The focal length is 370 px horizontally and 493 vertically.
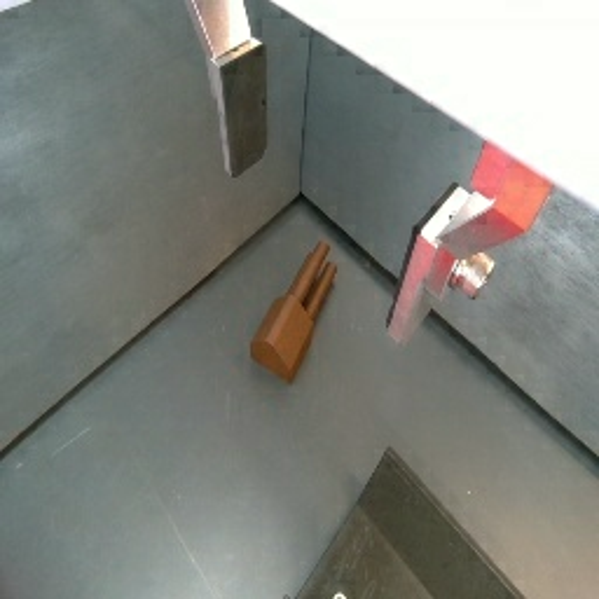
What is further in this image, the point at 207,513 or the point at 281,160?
the point at 281,160

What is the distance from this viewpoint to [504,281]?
0.307 m

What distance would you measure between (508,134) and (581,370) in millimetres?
286

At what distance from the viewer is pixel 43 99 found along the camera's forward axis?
28.3 centimetres

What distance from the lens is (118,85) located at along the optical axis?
30.9 cm

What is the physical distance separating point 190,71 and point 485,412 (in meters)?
0.346

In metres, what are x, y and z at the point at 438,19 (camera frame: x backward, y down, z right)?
(-0.069, -0.041, 0.028)

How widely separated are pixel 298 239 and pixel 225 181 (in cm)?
8.7

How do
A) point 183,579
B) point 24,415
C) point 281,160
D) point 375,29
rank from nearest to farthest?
1. point 375,29
2. point 183,579
3. point 24,415
4. point 281,160

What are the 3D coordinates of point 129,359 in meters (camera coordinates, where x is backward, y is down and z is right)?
(-0.323, 0.038, -0.144)

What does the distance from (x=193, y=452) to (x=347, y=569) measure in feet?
0.427

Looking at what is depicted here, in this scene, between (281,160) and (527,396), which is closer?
(527,396)

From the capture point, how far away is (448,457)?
0.284 meters

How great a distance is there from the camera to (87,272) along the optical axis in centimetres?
30.3

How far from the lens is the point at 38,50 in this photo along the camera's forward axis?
281 millimetres

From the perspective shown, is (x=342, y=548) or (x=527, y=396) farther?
(x=527, y=396)

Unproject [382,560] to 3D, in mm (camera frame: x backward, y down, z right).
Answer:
(-245, 131, 61)

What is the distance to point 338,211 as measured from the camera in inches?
15.15

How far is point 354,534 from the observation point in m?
0.252

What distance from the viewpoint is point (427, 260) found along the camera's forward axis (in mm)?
104

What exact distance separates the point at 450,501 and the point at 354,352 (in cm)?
11.5

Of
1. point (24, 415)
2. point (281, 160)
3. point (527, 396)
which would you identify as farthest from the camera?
point (281, 160)

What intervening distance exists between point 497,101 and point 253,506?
0.253 m
